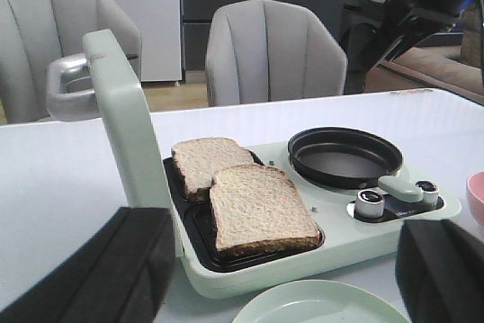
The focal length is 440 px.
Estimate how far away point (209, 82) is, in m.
1.34
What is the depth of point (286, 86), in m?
1.52
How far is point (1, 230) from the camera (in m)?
0.54
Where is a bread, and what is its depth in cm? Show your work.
Location: (261, 213)
Edges: (213, 213), (303, 204)
Size in pixels = sqrt((303 - 213)^2 + (213 - 204)^2) = 90 px
Actual size ≈ 10.3 cm
Depth = focal length * actual size / size in pixels = 440 * 10.3 / 90 = 50.4 cm
